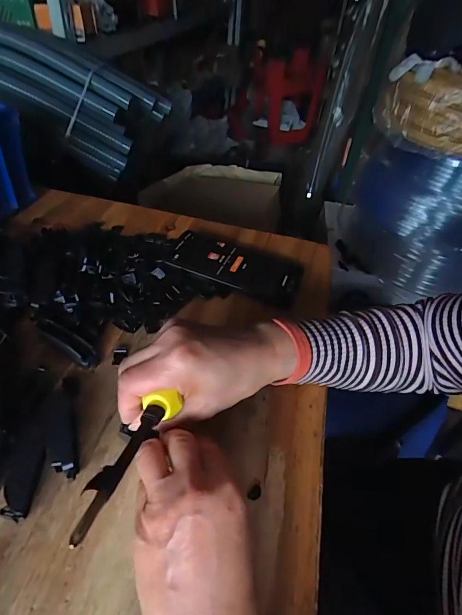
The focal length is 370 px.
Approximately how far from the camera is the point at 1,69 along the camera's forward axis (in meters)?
0.686

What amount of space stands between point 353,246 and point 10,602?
2.875 feet

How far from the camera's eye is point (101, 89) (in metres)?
0.732

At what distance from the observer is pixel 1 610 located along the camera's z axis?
0.217 m

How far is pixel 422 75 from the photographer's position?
685 mm

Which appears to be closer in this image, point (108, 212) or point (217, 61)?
point (108, 212)

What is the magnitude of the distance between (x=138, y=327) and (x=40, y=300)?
10.0cm

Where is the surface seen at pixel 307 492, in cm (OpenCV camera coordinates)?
(5.7, 13.7, 27.6)

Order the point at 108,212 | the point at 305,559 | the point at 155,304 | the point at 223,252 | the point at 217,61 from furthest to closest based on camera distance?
1. the point at 217,61
2. the point at 108,212
3. the point at 223,252
4. the point at 155,304
5. the point at 305,559

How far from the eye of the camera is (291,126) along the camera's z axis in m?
2.398

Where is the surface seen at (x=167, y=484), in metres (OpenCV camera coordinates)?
(-0.036, 0.100, 0.210)

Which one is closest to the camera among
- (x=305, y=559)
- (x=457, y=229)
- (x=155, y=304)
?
(x=305, y=559)

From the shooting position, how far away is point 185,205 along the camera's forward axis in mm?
1093

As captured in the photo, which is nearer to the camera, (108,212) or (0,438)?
(0,438)

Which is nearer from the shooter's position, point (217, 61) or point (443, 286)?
point (443, 286)

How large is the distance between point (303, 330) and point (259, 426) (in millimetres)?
90

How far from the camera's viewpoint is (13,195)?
508mm

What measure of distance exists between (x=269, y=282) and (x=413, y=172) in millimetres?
515

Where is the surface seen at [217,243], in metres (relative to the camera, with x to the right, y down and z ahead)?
(-0.017, -0.083, 0.487)

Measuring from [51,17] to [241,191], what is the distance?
586 mm

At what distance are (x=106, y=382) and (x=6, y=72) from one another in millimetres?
682

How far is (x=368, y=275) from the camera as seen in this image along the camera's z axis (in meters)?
0.895

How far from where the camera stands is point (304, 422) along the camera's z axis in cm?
32.2
